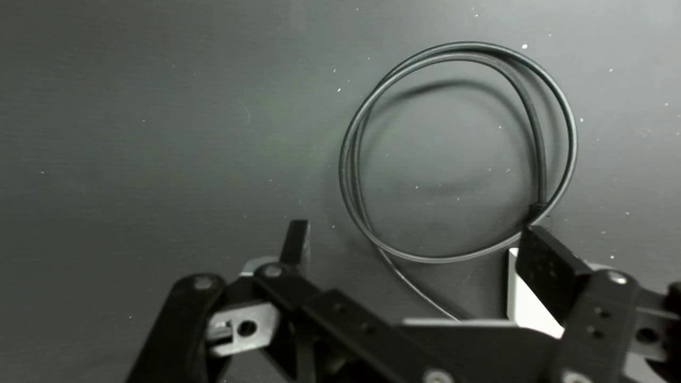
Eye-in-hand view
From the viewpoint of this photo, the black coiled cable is 25.2 centimetres away.
